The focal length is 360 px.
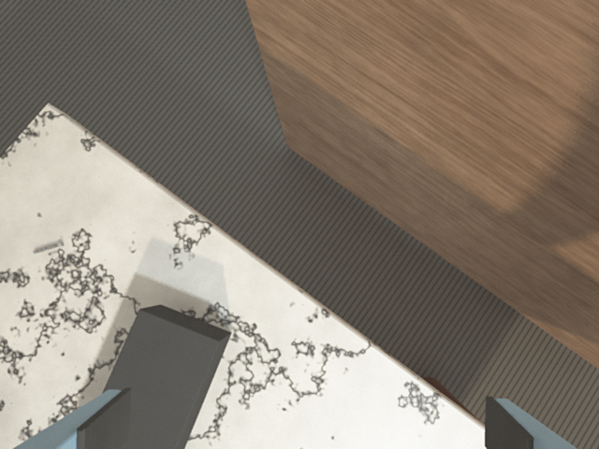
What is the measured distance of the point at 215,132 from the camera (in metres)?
1.244

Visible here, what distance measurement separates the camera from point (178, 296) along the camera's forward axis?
360 millimetres

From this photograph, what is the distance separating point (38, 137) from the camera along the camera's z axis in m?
0.390

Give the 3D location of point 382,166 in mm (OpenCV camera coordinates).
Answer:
(185, -128, 794)

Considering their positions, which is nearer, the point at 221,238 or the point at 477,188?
the point at 221,238

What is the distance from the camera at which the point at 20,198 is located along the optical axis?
38.2 centimetres

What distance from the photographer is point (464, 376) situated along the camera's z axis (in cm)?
109.1

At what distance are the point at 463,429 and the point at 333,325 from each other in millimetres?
154

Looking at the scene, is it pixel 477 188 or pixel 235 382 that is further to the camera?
pixel 477 188

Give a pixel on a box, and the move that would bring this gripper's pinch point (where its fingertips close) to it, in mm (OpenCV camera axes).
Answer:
[167,374], offset (-111, 72, 212)

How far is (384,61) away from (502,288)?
0.817 metres

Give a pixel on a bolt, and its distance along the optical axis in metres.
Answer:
(50, 247), 0.370 metres

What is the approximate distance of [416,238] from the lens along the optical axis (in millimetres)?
1154

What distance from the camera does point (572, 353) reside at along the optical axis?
1077mm

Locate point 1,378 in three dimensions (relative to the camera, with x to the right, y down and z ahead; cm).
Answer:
(-27.5, 14.3, 36.1)

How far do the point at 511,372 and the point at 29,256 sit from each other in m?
1.240

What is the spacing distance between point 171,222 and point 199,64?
1084 millimetres

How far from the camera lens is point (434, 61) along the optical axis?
39.6 centimetres
